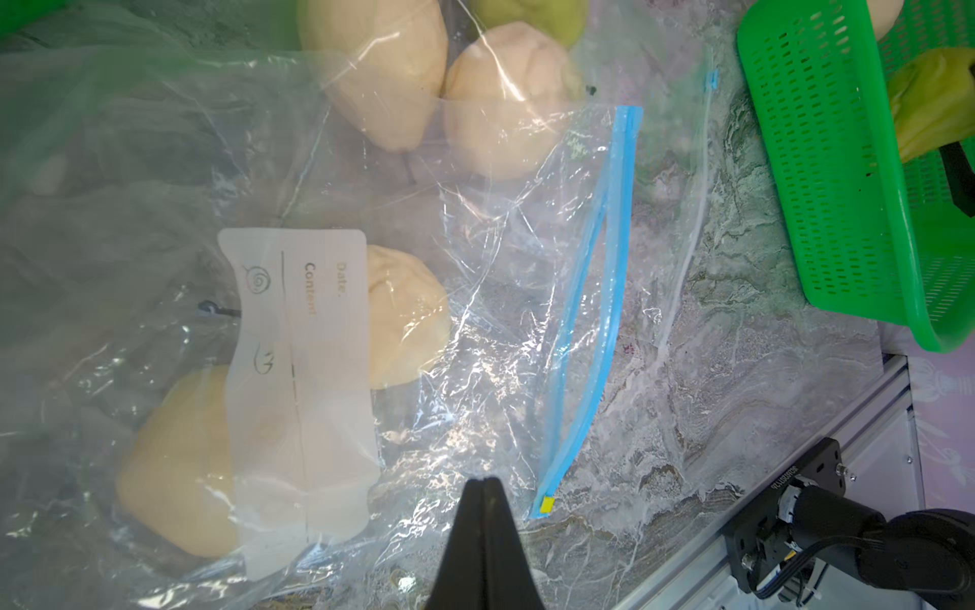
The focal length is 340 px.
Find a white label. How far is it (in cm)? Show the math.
Location: (299, 403)
Opposite edges: (290, 229), (308, 544)
Span in the image = √((308 − 290)² + (544 − 229)²) = 316 px
Real span ≈ 12.1 cm
Distance from the camera = focal length × real span / span in the image = 340 × 12.1 / 316 = 13.0 cm
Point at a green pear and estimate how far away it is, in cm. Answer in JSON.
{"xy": [550, 20], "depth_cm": 19.6}
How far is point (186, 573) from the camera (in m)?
0.178
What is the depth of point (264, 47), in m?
0.189
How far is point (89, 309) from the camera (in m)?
0.163
